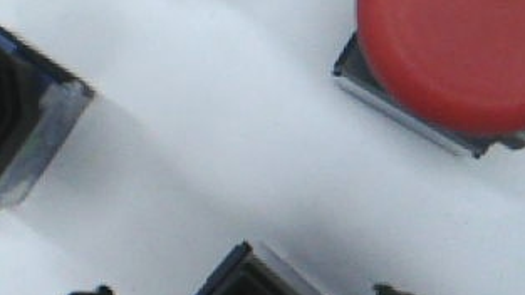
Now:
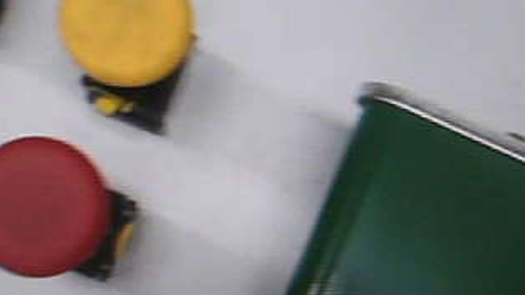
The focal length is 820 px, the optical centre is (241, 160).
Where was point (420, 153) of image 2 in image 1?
out of view
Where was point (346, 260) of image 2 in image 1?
out of view
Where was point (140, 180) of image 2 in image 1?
out of view
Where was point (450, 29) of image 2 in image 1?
out of view
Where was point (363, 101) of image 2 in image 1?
out of view
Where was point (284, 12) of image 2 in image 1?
out of view
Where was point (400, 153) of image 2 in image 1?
out of view
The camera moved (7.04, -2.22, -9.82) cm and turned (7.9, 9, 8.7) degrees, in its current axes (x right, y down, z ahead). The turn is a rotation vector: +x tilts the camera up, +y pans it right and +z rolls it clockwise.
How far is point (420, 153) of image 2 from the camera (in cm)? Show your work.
Same point in image 1: out of view, so can't triangulate
Depth by eye ≈ 23.2 cm
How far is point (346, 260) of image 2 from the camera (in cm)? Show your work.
Same point in image 1: out of view, so can't triangulate
Depth by eye ≈ 22.8 cm
